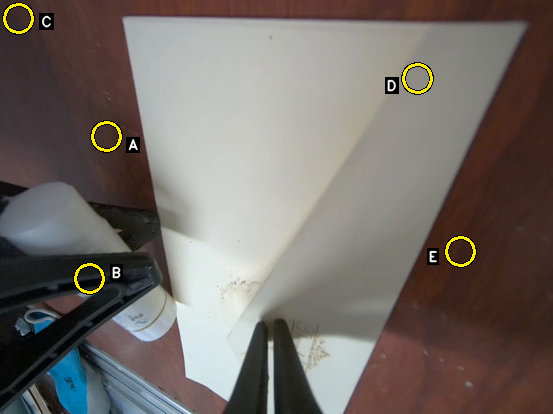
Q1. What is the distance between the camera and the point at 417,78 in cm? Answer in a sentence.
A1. The camera is 5.6 centimetres from the point at 417,78.

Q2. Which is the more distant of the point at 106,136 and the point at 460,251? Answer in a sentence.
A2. The point at 106,136 is further away.

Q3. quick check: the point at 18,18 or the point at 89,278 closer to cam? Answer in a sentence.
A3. The point at 89,278 is nearer the lens.

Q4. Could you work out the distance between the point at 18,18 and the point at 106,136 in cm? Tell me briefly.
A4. About 6.0 centimetres apart.

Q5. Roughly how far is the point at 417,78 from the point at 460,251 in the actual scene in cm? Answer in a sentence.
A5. The distance is about 4.7 centimetres.

